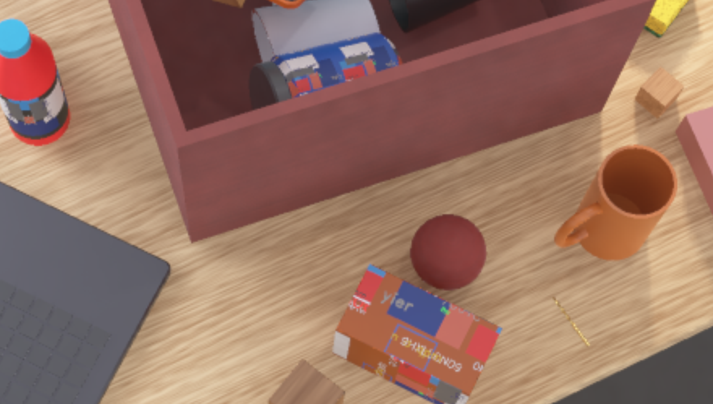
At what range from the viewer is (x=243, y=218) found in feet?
4.439

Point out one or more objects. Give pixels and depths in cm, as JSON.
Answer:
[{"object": "cube", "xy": [305, 401], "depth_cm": 127.1}, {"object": "mug", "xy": [629, 190], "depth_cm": 138.3}]

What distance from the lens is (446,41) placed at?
1.446m

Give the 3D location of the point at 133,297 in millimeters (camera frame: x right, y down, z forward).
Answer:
(-196, 84, 1331)

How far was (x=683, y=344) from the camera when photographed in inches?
79.43

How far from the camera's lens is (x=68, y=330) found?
4.318ft

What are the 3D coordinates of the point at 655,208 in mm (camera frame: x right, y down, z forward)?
(262, 6, 1351)

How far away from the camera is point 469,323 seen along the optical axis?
4.170 feet

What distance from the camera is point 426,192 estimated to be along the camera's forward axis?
1.394 meters

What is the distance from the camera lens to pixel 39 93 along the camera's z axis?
4.253ft

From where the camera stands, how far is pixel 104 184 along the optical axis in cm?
138.0
